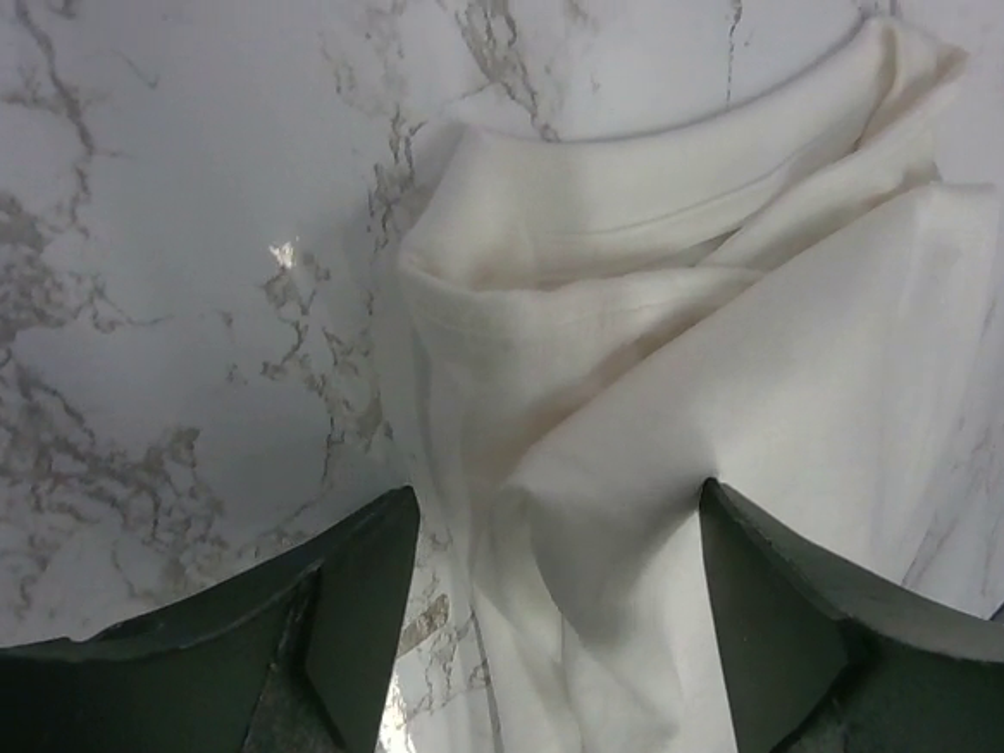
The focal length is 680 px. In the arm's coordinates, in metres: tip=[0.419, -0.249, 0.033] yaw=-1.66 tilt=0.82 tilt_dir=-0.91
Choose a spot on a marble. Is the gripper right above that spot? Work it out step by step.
Marble: at (219, 164)
Spot straight below the gripper: (553, 500)
Error right in the image ≈ -0.052 m
Error up in the image ≈ 0.070 m
Image right, in the arm's axes = (cos(yaw), sin(yaw)) = (cos(-1.66), sin(-1.66)) = (-0.089, -0.996)
Image up, in the arm's axes = (-sin(yaw), cos(yaw)) = (0.996, -0.089)
Move = error right · image right + error up · image up = -0.052 · (-0.089, -0.996) + 0.070 · (0.996, -0.089) = (0.074, 0.046) m
New position = tip + move = (0.419, -0.249) + (0.074, 0.046) = (0.493, -0.203) m
Distance to move = √(0.074² + 0.046²) = 0.087 m
Lined up (within 0.02 m)? 0.087 ≥ 0.02, so no
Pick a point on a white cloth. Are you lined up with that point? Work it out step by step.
White cloth: at (741, 297)
Spot straight below the gripper: (553, 500)
Error right in the image ≈ 0.061 m
Error up in the image ≈ 0.038 m
Image right, in the arm's axes = (cos(yaw), sin(yaw)) = (cos(-1.66), sin(-1.66)) = (-0.089, -0.996)
Image up, in the arm's axes = (-sin(yaw), cos(yaw)) = (0.996, -0.089)
Move = error right · image right + error up · image up = 0.061 · (-0.089, -0.996) + 0.038 · (0.996, -0.089) = (0.032, -0.064) m
New position = tip + move = (0.419, -0.249) + (0.032, -0.064) = (0.451, -0.313) m
Distance to move = √(0.032² + (-0.064)²) = 0.072 m
Lined up (within 0.02 m)? 0.072 ≥ 0.02, so no
